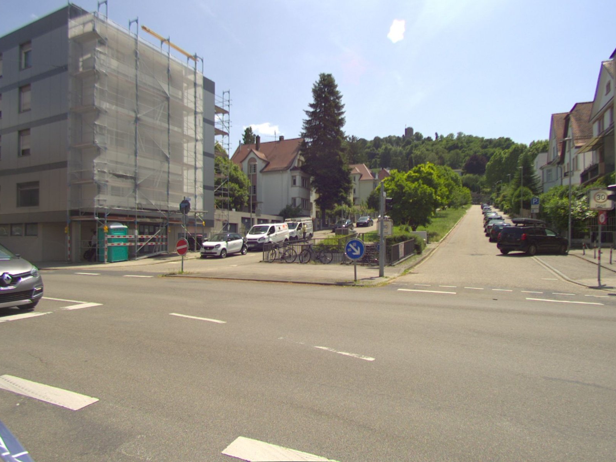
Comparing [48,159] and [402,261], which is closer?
[402,261]

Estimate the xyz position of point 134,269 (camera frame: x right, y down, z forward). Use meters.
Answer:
(-8.58, 1.86, 18.65)

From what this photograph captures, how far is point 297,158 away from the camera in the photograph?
56210mm

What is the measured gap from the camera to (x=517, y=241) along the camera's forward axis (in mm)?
21565

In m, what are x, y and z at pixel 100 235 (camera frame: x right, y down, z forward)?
(-11.96, 0.22, 21.69)

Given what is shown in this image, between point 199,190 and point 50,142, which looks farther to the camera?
point 199,190

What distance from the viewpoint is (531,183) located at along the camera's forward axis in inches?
2417

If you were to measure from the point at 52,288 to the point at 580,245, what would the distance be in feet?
94.3

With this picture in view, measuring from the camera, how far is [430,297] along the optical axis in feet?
29.4

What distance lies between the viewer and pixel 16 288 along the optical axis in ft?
25.3

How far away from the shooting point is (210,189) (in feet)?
107

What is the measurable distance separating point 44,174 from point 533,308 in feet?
84.7

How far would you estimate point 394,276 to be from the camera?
14768 millimetres

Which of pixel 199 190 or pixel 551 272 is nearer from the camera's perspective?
pixel 551 272

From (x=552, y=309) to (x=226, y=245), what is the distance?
64.3 feet

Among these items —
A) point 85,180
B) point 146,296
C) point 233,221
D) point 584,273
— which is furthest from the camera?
point 233,221

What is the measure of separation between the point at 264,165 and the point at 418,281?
4446 centimetres

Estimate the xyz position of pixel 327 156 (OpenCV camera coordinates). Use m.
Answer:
(2.74, -10.20, 54.28)

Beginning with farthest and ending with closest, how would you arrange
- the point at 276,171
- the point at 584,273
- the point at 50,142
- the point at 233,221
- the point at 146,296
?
the point at 276,171
the point at 233,221
the point at 50,142
the point at 584,273
the point at 146,296

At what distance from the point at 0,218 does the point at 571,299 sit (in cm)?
3090

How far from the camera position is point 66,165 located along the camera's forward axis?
71.6 feet

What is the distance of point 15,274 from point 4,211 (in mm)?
21951

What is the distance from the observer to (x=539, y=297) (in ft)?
31.5
